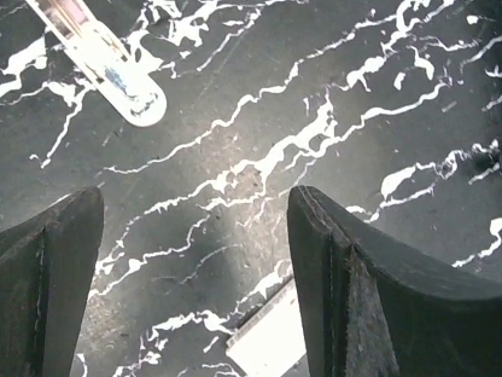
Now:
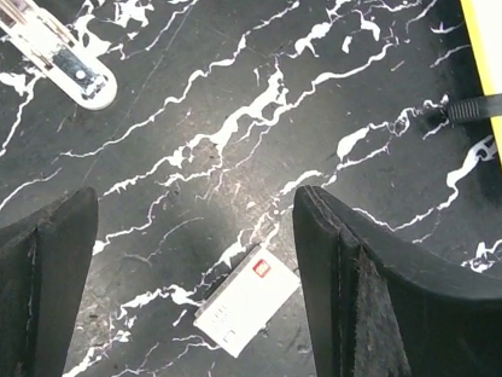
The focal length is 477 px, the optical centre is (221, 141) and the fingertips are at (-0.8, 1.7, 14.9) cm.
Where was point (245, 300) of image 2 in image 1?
[279, 333]
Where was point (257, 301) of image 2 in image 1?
[291, 335]
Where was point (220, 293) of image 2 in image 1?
[254, 323]
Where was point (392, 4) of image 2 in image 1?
[448, 43]
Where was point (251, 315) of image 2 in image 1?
[284, 349]
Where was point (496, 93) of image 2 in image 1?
out of view
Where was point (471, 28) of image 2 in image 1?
out of view
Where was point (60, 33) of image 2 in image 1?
[115, 47]
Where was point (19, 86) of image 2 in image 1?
[68, 96]
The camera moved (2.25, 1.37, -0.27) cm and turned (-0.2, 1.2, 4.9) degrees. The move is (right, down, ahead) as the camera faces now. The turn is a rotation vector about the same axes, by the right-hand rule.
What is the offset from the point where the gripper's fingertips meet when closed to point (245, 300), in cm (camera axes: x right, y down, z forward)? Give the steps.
In image 1: (279, 333)
Lens distortion: small
Without the rotation = (279, 333) rotated by (0.2, -1.2, -4.9) degrees = (285, 325)
Disparity in x = 285 − 245 = 40 px
Pixels from centre = 285 − 221 = 64 px
Depth = (focal length × move right − pixels from centre × move ahead) / disparity = (477 × 2.25 − 64 × (-0.27)) / 40 = (1073.25 − (-17.28)) / 40 = 1090.53 / 40 = 27.3 cm
Right of the camera = (x − centre x) × depth / focal length = (245 − 221) × 27.3 / 477 = 1.4 cm
Down from the camera = (y − centre y) × depth / focal length = (300 − 141) × 27.3 / 477 = 9.1 cm
From the fingertips = (right, down, depth) − fingertips = (1.4, 9.1, 27.3) − (-0.8, 1.7, 14.9) = (2.2, 7.4, 12.4) cm
Between the fingers? no
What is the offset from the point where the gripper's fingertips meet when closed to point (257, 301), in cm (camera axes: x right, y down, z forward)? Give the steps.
In image 1: (291, 335)
Lens distortion: small
Without the rotation = (291, 335) rotated by (0.2, -1.2, -4.9) degrees = (297, 326)
Disparity in x = 297 − 257 = 40 px
Pixels from centre = 297 − 221 = 76 px
Depth = (focal length × move right − pixels from centre × move ahead) / disparity = (477 × 2.25 − 76 × (-0.27)) / 40 = (1073.25 − (-20.52)) / 40 = 1093.77 / 40 = 27.3 cm
Right of the camera = (x − centre x) × depth / focal length = (257 − 221) × 27.3 / 477 = 2.1 cm
Down from the camera = (y − centre y) × depth / focal length = (301 − 141) × 27.3 / 477 = 9.2 cm
From the fingertips = (right, down, depth) − fingertips = (2.1, 9.2, 27.3) − (-0.8, 1.7, 14.9) = (2.9, 7.5, 12.4) cm
Between the fingers? no
